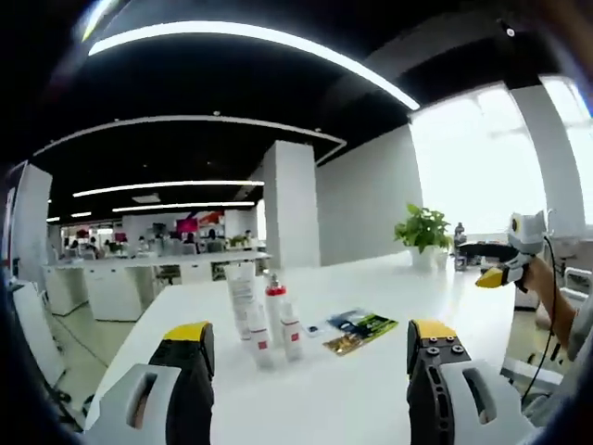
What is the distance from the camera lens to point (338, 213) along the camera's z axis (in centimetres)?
368.1

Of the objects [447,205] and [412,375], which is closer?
[412,375]

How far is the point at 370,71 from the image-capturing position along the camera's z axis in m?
1.36

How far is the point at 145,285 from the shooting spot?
81.31 inches

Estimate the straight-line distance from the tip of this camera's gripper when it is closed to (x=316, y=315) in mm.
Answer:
447

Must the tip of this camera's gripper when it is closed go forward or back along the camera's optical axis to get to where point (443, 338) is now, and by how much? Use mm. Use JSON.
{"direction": "back", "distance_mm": 54}

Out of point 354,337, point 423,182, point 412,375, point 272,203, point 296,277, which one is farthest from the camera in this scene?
point 272,203

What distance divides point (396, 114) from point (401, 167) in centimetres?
90.7

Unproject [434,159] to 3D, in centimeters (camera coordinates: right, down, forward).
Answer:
(167.2, -97.6, 203.9)

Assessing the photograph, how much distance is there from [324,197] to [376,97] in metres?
2.28

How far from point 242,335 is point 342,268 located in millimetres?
953

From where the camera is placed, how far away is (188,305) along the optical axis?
1.979 feet

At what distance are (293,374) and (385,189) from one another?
2.91 m

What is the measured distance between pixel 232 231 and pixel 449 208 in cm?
466.8

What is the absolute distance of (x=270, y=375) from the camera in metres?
0.27

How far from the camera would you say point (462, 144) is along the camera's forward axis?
164.4 cm

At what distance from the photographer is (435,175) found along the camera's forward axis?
2.05 meters

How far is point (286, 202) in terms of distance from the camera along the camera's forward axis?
2.98m

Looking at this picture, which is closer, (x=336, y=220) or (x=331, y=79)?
(x=331, y=79)

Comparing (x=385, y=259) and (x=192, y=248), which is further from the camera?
(x=192, y=248)

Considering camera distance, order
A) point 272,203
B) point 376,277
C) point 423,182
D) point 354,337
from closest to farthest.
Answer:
point 354,337 → point 376,277 → point 423,182 → point 272,203

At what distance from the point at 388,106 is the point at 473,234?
2.15 meters

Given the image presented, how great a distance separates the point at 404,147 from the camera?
2.40 metres

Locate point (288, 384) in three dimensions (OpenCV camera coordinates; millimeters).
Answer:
(-28, 239, 247)

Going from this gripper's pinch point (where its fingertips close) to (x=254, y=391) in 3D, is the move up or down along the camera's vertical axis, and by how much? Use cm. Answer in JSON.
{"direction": "down", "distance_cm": 19.1}

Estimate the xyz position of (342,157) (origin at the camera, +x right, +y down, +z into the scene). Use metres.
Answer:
(0.699, -1.492, 3.544)

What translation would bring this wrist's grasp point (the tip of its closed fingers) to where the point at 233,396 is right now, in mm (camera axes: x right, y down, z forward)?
(-106, 194, 83)
